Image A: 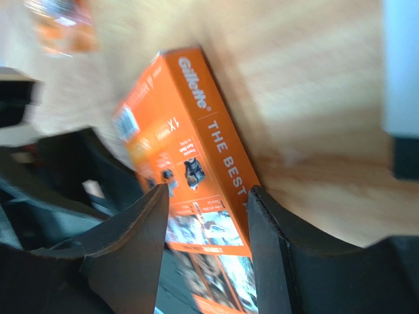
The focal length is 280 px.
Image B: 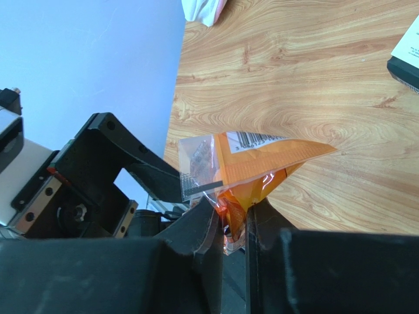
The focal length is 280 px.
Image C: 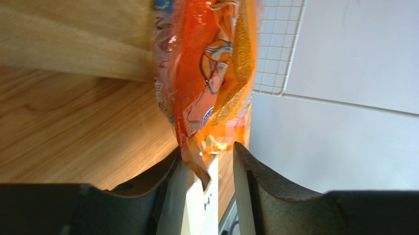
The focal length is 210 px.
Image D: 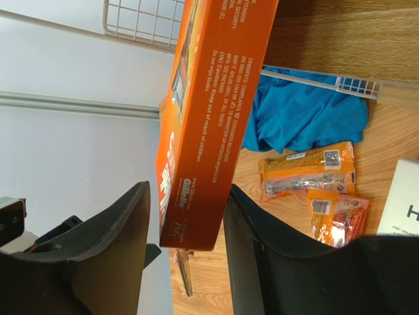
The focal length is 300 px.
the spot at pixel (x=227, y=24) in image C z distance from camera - 12.5 cm.
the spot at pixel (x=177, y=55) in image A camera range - 14.6 cm.
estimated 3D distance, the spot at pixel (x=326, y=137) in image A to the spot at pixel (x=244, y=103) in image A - 4.8 cm.
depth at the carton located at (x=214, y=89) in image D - 10.1 cm.
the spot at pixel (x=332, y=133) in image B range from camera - 32.1 cm.
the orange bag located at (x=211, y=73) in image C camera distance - 12.1 cm.
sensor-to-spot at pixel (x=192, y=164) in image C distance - 11.3 cm.
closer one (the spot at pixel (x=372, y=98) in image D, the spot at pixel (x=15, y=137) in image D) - The spot at pixel (x=372, y=98) in image D.
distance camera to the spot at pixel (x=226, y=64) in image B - 55.4 cm.
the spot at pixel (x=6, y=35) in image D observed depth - 54.8 cm.
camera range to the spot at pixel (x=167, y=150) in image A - 17.2 cm.
